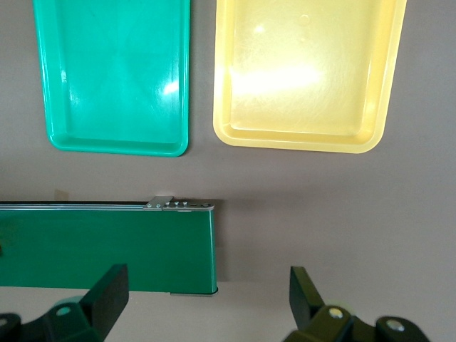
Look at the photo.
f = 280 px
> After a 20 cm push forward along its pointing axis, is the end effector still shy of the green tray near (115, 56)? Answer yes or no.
Yes.
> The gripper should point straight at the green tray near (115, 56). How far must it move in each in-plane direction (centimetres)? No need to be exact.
18 cm to the left / 22 cm up.
